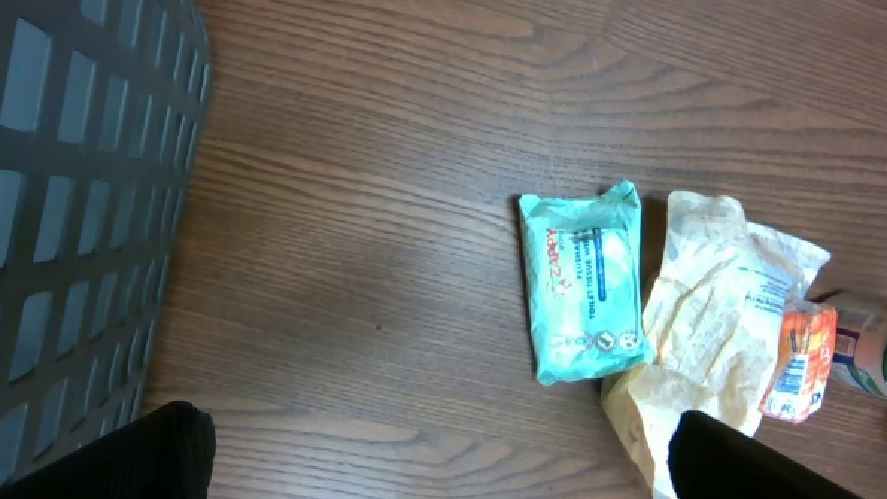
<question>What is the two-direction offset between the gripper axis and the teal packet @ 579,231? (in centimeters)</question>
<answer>Right: 8.9 centimeters, down: 4.6 centimeters.</answer>
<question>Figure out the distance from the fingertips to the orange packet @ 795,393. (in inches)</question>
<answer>Roughly 12.6 inches.</answer>
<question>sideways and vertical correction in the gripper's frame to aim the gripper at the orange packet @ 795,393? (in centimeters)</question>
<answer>Right: 23.1 centimeters, down: 14.1 centimeters.</answer>
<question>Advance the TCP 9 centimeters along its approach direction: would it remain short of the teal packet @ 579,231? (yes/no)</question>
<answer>Yes.</answer>
